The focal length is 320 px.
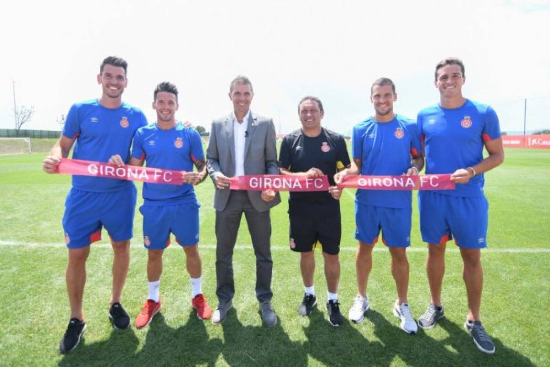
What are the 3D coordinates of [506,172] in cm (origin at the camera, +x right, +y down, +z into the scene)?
(1108, -54, 1528)

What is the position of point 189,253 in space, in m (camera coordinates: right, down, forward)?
(-1.03, 0.84, 3.82)

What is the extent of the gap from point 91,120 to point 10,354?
7.74 ft

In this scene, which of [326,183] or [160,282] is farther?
[160,282]

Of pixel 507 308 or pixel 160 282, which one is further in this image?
pixel 160 282

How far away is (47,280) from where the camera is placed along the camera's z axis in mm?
4457

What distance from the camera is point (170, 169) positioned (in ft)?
11.8

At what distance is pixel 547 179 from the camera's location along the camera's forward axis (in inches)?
509

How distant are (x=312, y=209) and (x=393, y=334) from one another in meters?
1.53

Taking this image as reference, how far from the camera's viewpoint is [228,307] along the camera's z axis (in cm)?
376

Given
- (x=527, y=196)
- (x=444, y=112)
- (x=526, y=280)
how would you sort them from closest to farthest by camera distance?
(x=444, y=112), (x=526, y=280), (x=527, y=196)

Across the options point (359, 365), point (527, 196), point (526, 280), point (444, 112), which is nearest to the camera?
point (359, 365)

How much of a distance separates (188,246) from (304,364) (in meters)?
1.81

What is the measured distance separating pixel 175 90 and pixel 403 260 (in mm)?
3216

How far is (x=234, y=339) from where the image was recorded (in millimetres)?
3244

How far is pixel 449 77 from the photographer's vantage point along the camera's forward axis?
3291mm

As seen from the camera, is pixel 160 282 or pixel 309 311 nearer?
pixel 309 311

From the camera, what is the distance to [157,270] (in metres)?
3.76

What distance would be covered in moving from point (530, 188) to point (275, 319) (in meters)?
11.7

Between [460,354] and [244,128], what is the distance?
3.14 m

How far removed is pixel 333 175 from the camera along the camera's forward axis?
3660 millimetres

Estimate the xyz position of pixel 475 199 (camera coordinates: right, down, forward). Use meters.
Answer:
(2.07, 0.17, 3.29)

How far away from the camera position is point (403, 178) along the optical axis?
3424 millimetres
